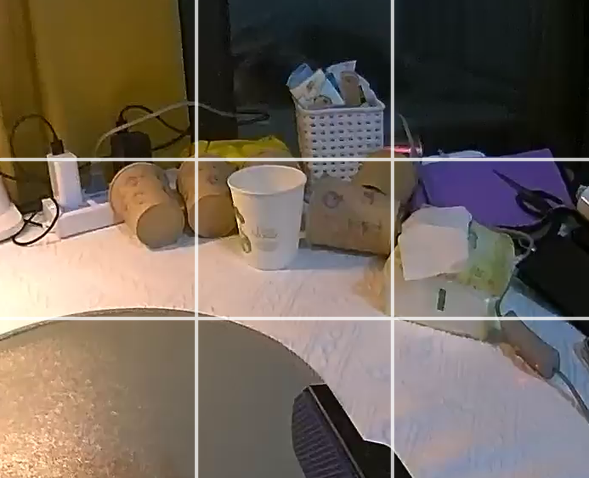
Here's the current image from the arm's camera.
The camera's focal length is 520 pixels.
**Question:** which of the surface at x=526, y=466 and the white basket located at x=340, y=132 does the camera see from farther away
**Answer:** The white basket located at x=340, y=132.

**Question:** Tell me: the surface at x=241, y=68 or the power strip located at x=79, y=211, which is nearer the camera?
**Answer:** The power strip located at x=79, y=211.

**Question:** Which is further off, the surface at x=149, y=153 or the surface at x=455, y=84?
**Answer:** The surface at x=455, y=84.

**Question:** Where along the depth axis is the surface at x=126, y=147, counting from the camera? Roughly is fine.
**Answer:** 584 millimeters.

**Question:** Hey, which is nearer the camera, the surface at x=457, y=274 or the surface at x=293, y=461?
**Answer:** The surface at x=293, y=461.

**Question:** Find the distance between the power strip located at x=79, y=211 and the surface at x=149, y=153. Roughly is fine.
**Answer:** 110 millimeters.

